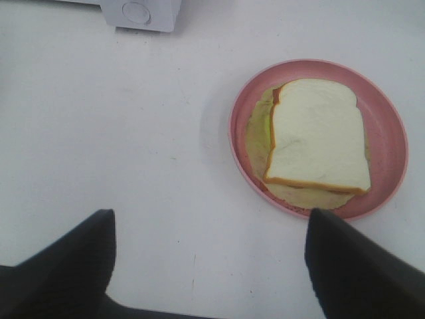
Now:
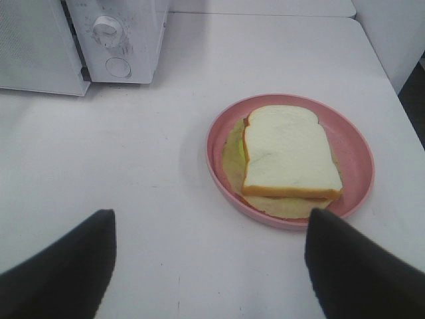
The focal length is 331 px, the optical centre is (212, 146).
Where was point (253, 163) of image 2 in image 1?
[279, 151]
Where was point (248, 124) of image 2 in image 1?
[278, 102]
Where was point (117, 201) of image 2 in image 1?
[134, 172]
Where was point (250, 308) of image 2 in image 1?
[259, 292]
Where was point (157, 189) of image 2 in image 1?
[176, 161]
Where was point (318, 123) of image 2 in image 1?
[356, 105]
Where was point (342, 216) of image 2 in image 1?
[363, 213]
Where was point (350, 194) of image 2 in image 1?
[376, 187]
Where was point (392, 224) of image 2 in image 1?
[412, 219]
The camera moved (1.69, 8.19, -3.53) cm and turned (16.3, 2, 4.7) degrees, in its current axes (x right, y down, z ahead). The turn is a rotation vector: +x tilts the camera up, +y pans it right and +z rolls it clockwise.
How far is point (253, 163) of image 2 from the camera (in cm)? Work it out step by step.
Match in image 1: (279, 151)
Lens distortion: small
Without the rotation = (279, 151) rotated by (-16.3, -2, -4.7) degrees = (274, 242)
Parallax in y = 242 - 163 = 79 px
Pixels from centre = 242 - 146 = 96 px
Depth = (focal length * move down - pixels from centre * move ahead) / parallax = (331 * 8.19 - 96 * (-3.53)) / 79 = (2710.89 - (-338.88)) / 79 = 3049.77 / 79 = 38.6 cm
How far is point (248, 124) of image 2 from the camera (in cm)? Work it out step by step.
Match in image 1: (278, 102)
Lens distortion: small
Without the rotation = (278, 102) rotated by (-16.3, -2, -4.7) degrees = (266, 192)
Parallax in y = 192 - 124 = 68 px
Pixels from centre = 192 - 146 = 46 px
Depth = (focal length * move down - pixels from centre * move ahead) / parallax = (331 * 8.19 - 46 * (-3.53)) / 68 = (2710.89 - (-162.38)) / 68 = 2873.27 / 68 = 42.3 cm
